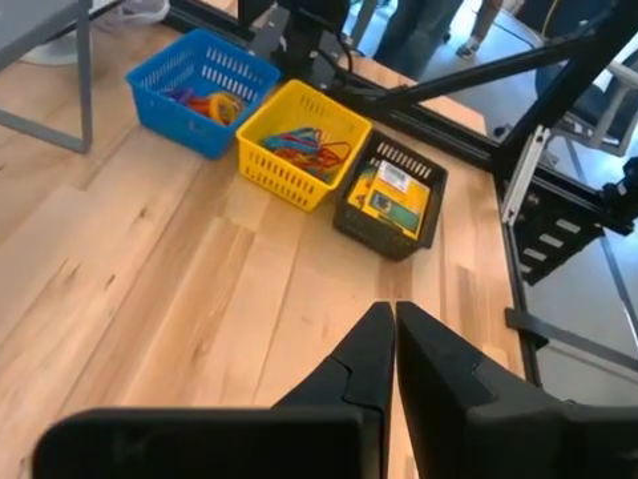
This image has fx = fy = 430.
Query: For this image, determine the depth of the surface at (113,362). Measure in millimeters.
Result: About 323 mm from the camera.
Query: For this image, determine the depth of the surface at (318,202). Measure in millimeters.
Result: About 467 mm from the camera.
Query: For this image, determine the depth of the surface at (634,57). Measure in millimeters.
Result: About 1932 mm from the camera.
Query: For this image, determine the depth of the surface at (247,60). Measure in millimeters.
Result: About 540 mm from the camera.
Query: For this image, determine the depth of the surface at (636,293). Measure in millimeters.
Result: About 2208 mm from the camera.
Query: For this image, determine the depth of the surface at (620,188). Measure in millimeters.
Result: About 700 mm from the camera.
